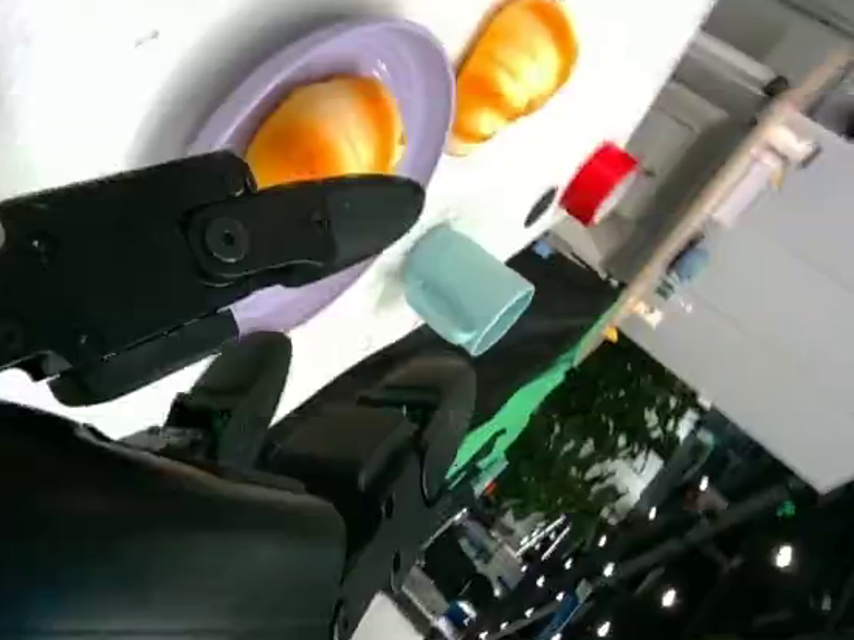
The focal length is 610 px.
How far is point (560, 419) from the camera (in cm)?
415.7
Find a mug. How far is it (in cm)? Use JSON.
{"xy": [465, 289], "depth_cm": 49.4}
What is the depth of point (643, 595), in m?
4.404
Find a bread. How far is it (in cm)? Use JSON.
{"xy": [323, 130], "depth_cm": 26.0}
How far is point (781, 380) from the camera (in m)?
2.335
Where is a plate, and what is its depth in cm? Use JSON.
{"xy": [425, 81], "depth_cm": 32.0}
